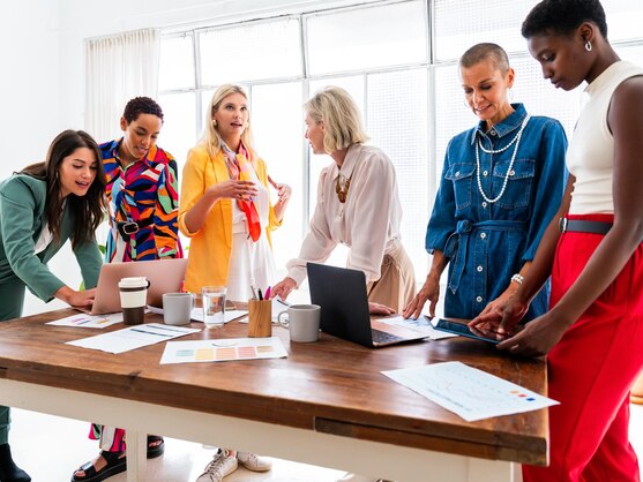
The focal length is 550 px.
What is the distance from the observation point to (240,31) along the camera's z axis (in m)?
4.84

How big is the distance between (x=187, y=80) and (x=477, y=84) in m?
3.95

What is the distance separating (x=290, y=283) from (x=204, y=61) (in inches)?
144

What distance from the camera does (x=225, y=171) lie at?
97.6 inches

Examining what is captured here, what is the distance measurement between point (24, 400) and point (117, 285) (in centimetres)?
55

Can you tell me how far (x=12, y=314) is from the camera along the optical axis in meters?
2.28

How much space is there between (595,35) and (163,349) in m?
1.25

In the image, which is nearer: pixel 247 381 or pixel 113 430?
pixel 247 381

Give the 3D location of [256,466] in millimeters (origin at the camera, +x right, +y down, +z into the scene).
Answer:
(-291, 1015, 2476)

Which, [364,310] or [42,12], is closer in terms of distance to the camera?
[364,310]

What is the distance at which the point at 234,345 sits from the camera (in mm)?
1386

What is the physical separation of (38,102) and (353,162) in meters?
4.18

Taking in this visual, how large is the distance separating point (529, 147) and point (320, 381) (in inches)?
40.8

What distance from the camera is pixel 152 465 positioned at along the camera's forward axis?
252 centimetres

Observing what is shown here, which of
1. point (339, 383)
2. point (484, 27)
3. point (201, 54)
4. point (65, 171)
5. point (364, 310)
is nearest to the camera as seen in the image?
point (339, 383)

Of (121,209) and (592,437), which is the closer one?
(592,437)

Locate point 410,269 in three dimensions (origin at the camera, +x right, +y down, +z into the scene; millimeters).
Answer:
(346, 110, 2164)

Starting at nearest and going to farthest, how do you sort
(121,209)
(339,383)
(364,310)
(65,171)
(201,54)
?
(339,383), (364,310), (65,171), (121,209), (201,54)

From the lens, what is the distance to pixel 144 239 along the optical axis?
8.40ft

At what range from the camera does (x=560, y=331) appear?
3.80 ft

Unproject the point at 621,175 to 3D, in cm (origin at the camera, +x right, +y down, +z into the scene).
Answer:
(61, -13, 114)

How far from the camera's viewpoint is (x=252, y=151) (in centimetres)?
267

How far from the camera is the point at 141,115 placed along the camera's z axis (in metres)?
2.55
